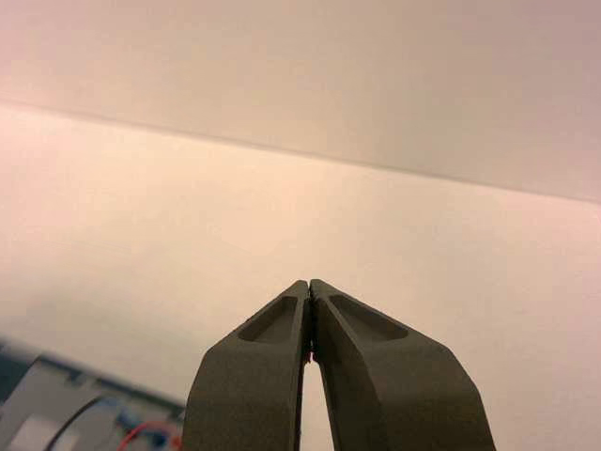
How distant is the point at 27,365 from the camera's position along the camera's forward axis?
341mm

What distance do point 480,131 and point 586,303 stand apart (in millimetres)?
238

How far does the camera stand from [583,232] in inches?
21.22

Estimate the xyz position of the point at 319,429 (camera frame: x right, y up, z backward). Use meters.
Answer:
(0.018, -0.195, -0.381)

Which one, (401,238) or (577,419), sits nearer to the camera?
(577,419)

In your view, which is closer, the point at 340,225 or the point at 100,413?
the point at 100,413

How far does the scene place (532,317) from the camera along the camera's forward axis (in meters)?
0.461

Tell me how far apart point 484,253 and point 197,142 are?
1.518 ft

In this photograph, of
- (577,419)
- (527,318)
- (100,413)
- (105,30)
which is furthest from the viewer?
(105,30)

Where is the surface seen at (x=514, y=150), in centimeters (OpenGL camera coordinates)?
(27.5, 9.7, -52.1)

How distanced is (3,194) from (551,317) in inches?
29.81

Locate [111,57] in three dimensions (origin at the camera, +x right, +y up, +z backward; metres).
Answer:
(-0.281, 0.249, -0.578)

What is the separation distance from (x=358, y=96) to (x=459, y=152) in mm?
158

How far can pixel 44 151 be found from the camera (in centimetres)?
64.4

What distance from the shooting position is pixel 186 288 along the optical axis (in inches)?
18.88

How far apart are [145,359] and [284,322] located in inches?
14.94

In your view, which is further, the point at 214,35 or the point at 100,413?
the point at 214,35

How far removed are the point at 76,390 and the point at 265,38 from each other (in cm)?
43.0

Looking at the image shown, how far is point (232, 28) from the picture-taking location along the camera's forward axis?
492 millimetres

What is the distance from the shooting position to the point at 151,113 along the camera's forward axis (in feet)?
2.096

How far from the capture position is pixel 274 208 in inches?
22.23

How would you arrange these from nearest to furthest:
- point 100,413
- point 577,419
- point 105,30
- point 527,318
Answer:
1. point 100,413
2. point 577,419
3. point 527,318
4. point 105,30

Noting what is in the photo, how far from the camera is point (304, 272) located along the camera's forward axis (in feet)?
1.629
